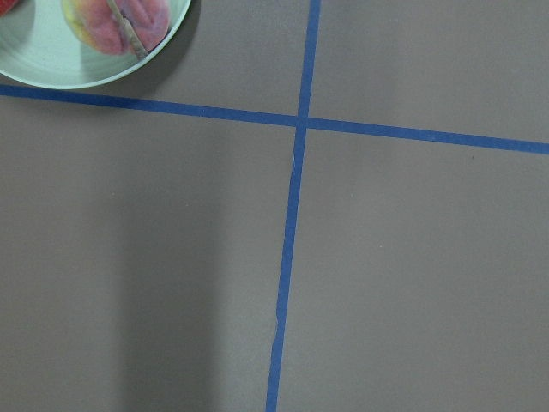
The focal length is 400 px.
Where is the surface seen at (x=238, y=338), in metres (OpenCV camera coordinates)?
(-0.035, 0.129, 0.380)

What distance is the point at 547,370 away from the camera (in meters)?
0.39

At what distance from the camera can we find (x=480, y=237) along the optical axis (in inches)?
15.14

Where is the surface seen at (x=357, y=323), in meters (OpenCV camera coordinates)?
(0.080, 0.115, 0.383)

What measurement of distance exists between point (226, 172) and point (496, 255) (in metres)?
0.28

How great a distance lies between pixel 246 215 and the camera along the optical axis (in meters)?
0.38

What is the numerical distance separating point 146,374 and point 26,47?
1.058 ft

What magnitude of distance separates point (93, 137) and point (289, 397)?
0.31m

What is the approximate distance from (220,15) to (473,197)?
0.30 metres

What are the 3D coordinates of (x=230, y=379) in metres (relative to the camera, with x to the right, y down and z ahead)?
(-0.043, 0.169, 0.380)

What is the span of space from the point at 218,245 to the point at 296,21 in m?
0.23

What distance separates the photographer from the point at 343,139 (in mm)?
379

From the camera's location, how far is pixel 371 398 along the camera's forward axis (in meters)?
0.38

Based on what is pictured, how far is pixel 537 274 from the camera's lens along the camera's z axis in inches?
15.24

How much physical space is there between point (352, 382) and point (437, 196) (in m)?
0.20

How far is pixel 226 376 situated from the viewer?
0.38m

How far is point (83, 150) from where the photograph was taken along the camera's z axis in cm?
37.2

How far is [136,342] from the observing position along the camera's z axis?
377 millimetres
